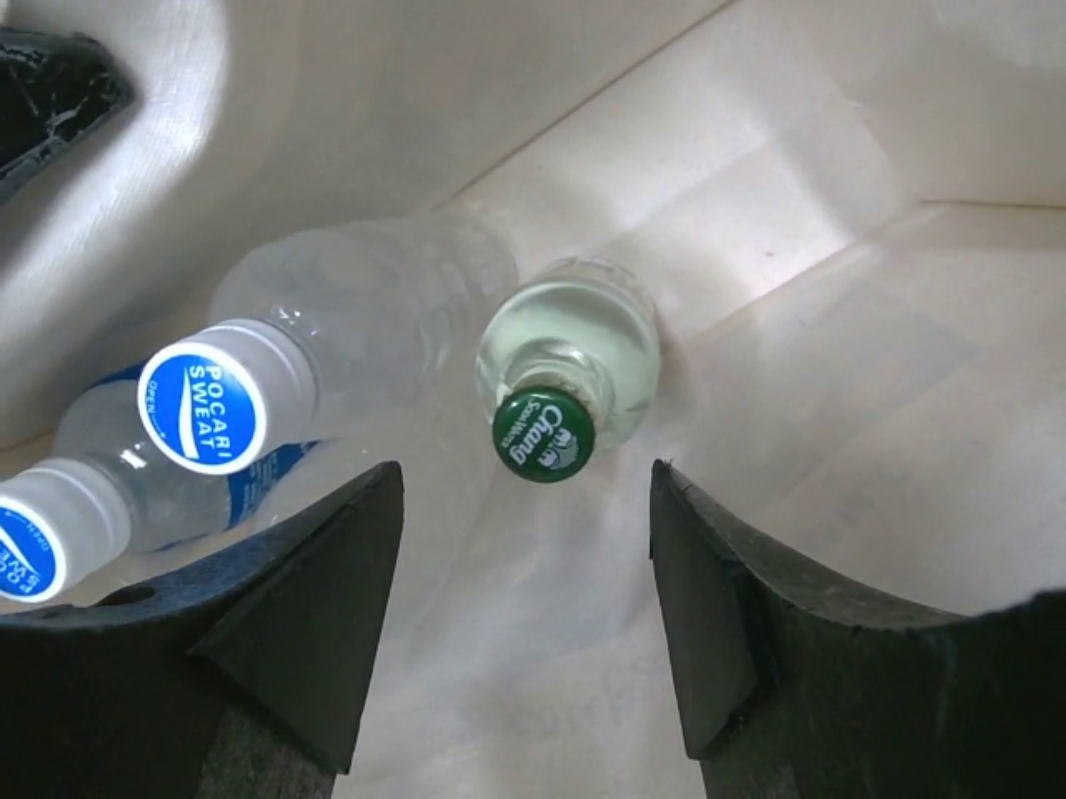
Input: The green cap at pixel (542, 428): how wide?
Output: 0.026 m.
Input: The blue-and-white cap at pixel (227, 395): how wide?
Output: 0.036 m.
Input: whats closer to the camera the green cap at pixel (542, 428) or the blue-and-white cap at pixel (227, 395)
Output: The blue-and-white cap.
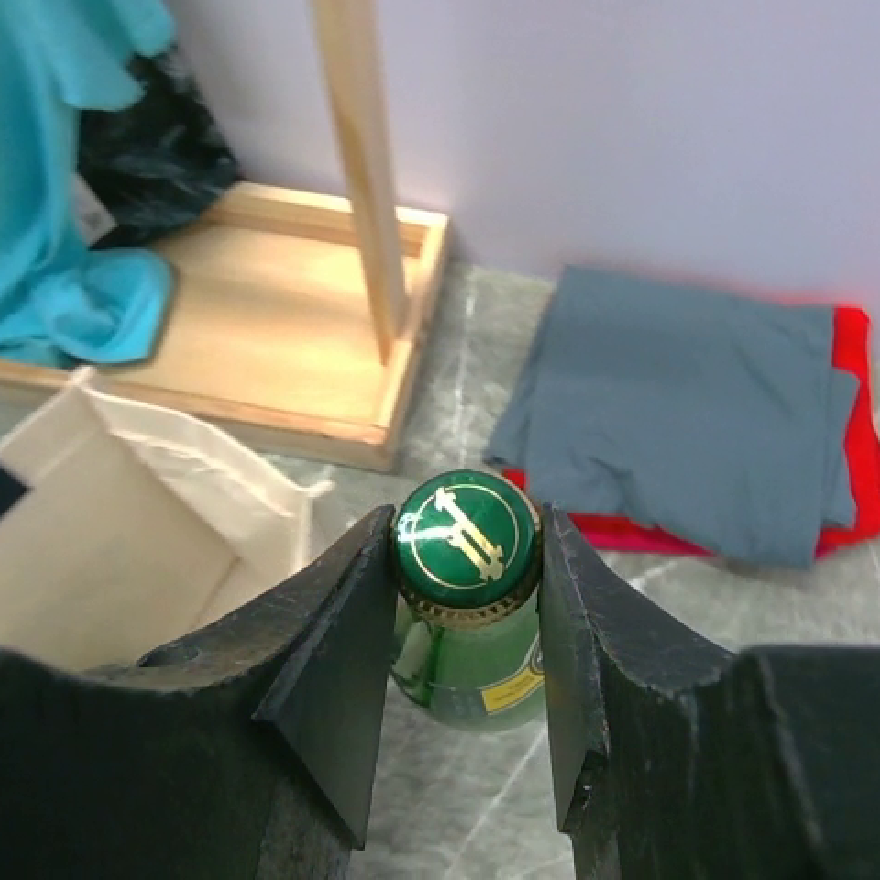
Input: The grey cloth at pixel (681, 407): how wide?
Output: 0.268 m.
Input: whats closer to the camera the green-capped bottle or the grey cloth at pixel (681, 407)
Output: The green-capped bottle.
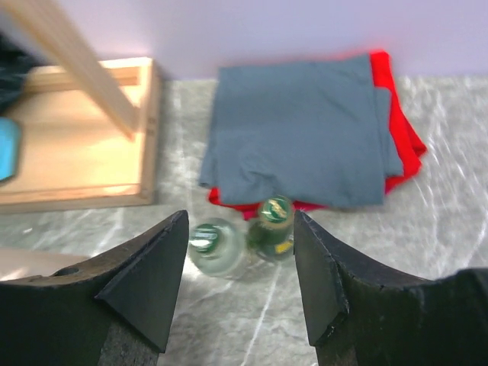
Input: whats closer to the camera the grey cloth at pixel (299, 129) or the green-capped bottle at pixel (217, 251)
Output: The green-capped bottle.
